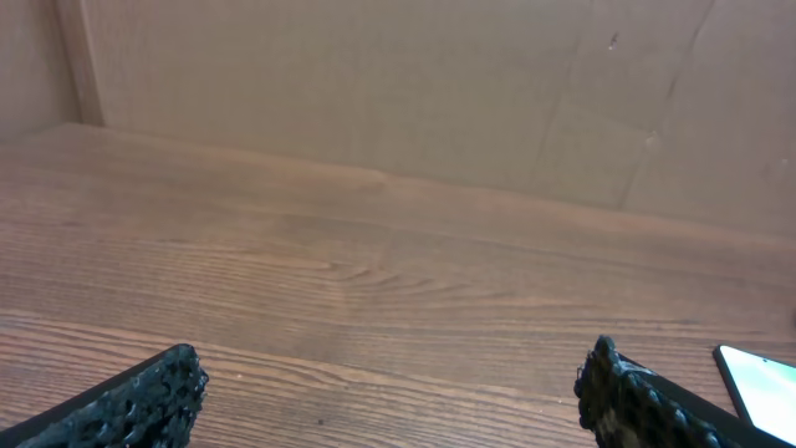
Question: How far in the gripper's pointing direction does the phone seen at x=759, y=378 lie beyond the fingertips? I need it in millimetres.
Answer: 175 mm

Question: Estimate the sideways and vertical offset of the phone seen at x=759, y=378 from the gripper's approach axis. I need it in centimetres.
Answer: right 30.2 cm / down 19.1 cm

